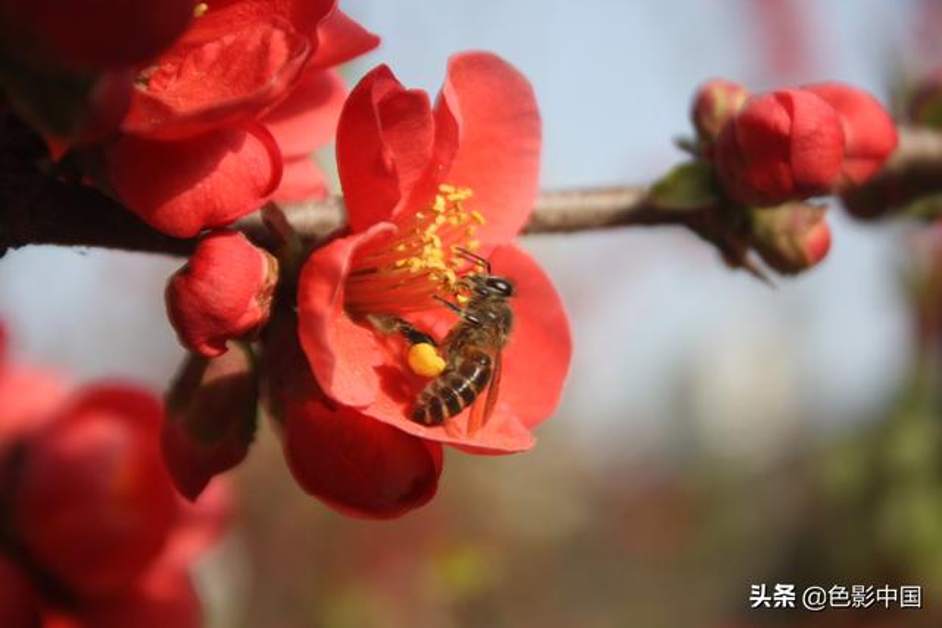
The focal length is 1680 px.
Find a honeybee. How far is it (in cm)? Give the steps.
Location: (464, 350)
Endpoints: (440, 424), (489, 262)
Span in the image = sqrt((489 - 440)^2 + (424 - 262)^2) = 169 px
Real span ≈ 1.3 cm
Distance = focal length * real span / span in the image = 1680 * 1.3 / 169 = 12.9 cm
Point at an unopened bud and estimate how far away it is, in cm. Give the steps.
Location: (209, 418)
Endpoints: (183, 494), (236, 344)
Span in the image = sqrt((236 - 183)^2 + (494 - 344)^2) = 159 px
Real span ≈ 1.1 cm
Distance = focal length * real span / span in the image = 1680 * 1.1 / 159 = 11.6 cm
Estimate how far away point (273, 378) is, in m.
0.120
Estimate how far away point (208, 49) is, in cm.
11.5
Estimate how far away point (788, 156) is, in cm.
12.9
